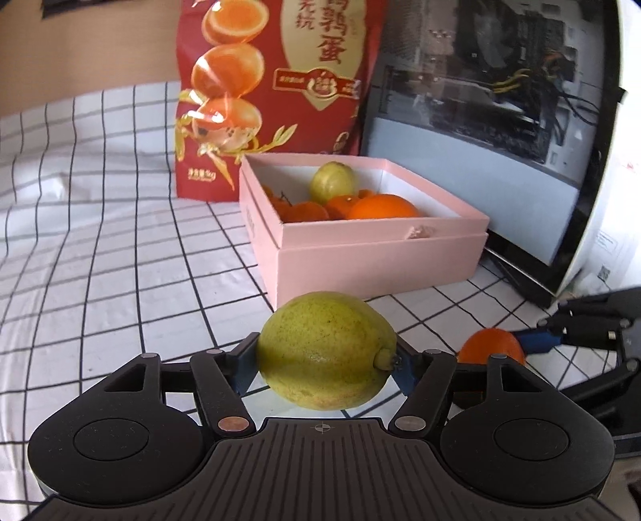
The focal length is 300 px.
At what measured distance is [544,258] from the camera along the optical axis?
0.763ft

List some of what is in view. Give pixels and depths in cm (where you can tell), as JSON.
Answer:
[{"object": "dark glass-fronted appliance", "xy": [480, 120]}, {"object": "black-and-white checked cloth", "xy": [100, 261], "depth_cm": 22.9}, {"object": "pink box", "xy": [381, 256], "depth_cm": 21.3}, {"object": "tall red snack bag", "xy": [277, 92], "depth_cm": 30.8}, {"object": "yellow-green guava", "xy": [327, 351], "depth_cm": 10.8}]

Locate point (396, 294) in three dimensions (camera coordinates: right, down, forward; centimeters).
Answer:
(6.2, 2.5, 24.4)

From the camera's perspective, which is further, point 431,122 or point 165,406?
point 431,122

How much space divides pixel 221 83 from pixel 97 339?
0.292 m

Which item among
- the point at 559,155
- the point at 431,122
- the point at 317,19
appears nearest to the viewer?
the point at 559,155

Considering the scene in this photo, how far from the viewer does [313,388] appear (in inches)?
4.30

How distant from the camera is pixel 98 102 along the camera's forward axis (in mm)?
278

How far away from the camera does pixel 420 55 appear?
33.8cm

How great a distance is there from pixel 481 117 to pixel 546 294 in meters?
0.224

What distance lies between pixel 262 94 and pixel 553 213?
1.100 ft

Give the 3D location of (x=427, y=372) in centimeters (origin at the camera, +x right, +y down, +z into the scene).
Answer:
(3.2, 3.3, 8.2)

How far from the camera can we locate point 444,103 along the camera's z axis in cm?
35.3

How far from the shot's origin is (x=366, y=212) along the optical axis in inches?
9.16

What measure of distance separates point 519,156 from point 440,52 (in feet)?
0.546

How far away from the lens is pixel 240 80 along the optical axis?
28.9 centimetres

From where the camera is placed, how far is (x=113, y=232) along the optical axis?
0.903 ft

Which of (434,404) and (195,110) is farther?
(195,110)
